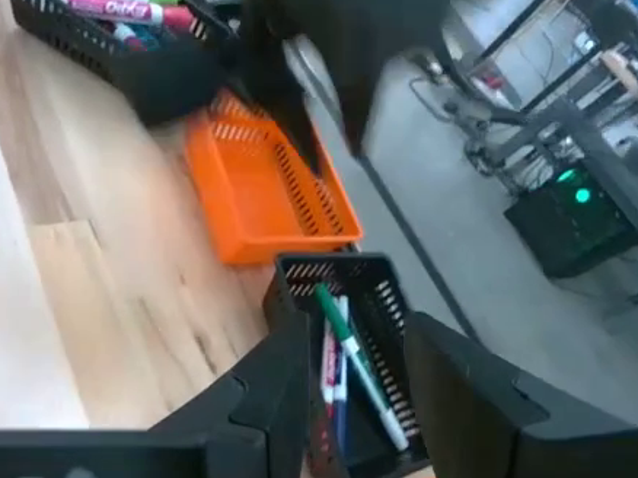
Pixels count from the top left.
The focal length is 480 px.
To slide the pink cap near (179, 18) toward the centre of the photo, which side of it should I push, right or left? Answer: left
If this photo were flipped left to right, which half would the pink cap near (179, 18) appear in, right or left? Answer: right
